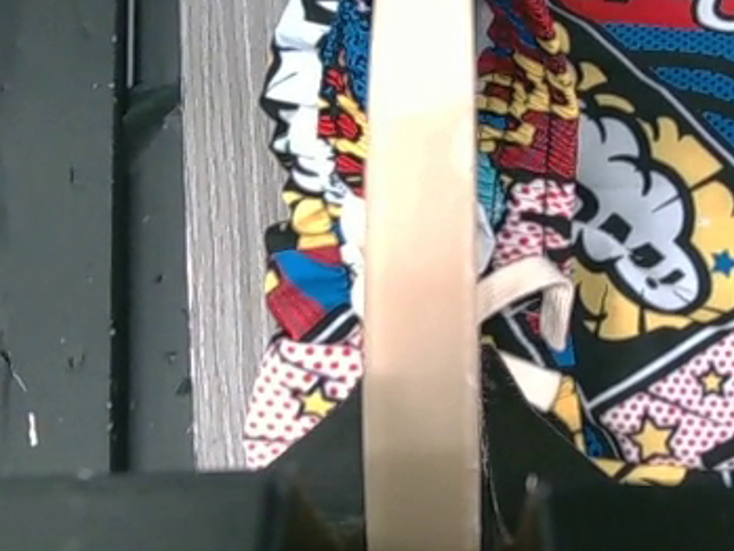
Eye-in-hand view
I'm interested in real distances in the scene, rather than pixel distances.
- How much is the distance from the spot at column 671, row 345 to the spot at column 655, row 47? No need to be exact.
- 126 mm.
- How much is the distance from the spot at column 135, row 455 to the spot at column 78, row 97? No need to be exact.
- 154 mm.
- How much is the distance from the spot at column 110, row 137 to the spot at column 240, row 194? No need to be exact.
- 62 mm.
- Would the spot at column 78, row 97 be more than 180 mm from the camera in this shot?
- Yes.
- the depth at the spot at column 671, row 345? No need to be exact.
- 301 mm.
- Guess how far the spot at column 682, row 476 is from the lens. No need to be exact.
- 290 mm.
